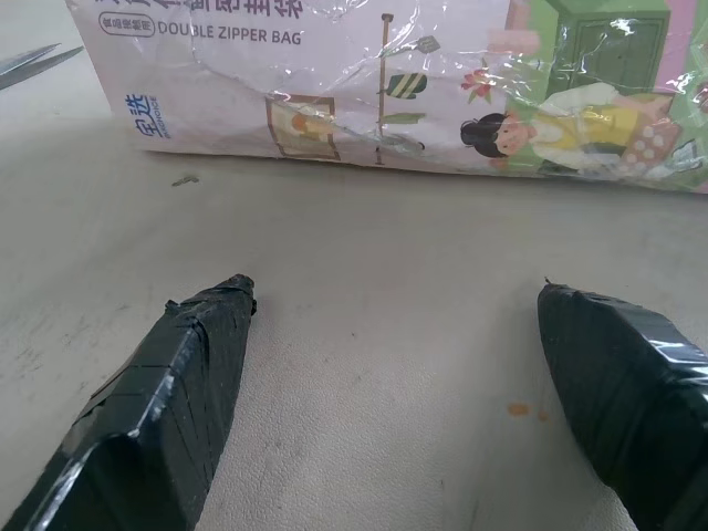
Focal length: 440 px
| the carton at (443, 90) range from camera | 11.9 cm |
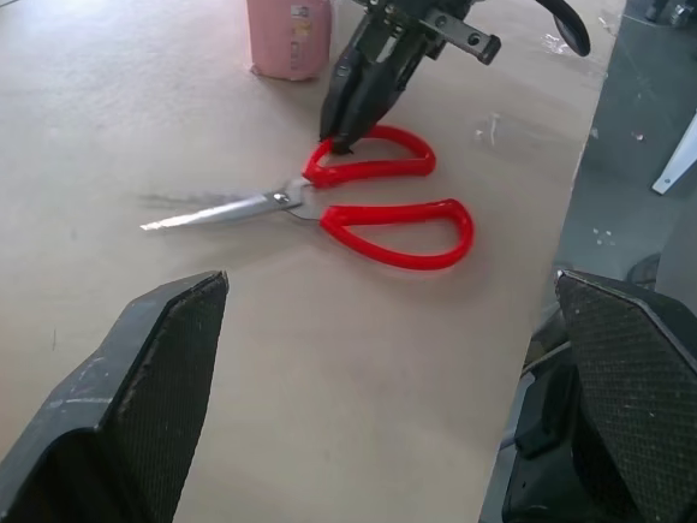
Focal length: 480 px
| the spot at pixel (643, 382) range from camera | 7.1 cm |
